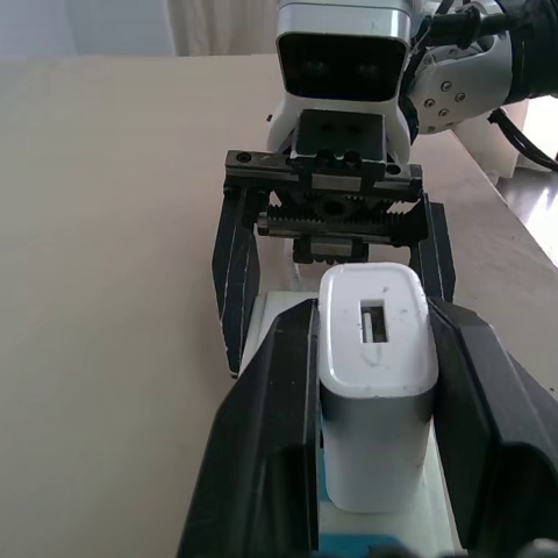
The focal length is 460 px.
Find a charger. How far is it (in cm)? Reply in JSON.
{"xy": [374, 401], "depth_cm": 8.0}
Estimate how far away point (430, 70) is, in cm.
23.5
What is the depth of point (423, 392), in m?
0.08
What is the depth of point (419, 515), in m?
0.11
